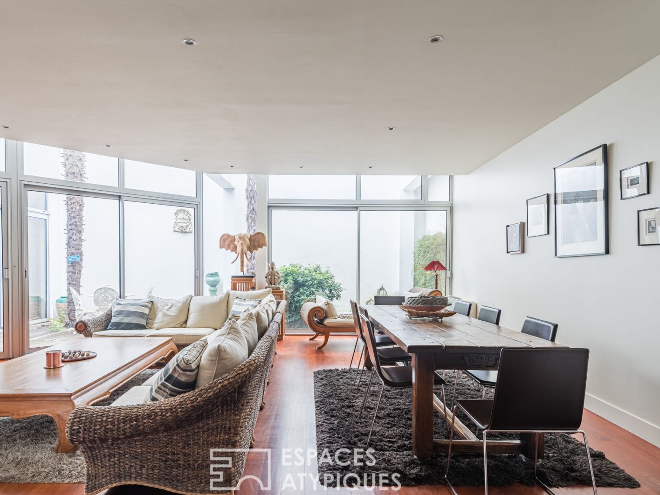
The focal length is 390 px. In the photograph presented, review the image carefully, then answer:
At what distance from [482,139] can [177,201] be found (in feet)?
15.1

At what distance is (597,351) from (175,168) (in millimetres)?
5960

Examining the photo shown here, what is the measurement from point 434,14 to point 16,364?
3779mm

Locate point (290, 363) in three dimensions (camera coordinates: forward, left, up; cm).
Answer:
(472, 48, -140)

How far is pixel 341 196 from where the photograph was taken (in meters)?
6.91

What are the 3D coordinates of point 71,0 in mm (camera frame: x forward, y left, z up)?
(1967, 1333, 1271)

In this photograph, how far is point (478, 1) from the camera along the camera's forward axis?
6.86ft

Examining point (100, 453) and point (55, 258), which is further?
point (55, 258)

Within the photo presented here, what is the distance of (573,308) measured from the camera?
11.9ft

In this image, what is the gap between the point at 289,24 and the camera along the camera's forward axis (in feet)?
7.39

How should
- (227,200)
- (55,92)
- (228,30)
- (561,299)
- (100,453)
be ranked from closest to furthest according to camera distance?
(100,453), (228,30), (55,92), (561,299), (227,200)

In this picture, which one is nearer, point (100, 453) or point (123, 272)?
point (100, 453)

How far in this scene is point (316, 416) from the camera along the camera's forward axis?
3.03 meters

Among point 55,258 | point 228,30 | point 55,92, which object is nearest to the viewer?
point 228,30

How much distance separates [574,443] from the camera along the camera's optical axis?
2703 mm

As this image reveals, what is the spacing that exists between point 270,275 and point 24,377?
3.94m

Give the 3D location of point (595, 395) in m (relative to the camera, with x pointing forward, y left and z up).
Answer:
(3.39, -2.18, -1.22)

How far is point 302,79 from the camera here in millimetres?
2950

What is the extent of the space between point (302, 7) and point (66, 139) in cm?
336

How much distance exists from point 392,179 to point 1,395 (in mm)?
5982

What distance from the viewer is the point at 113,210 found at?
5.67 metres

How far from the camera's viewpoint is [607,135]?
3.25 m

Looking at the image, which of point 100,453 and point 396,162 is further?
point 396,162
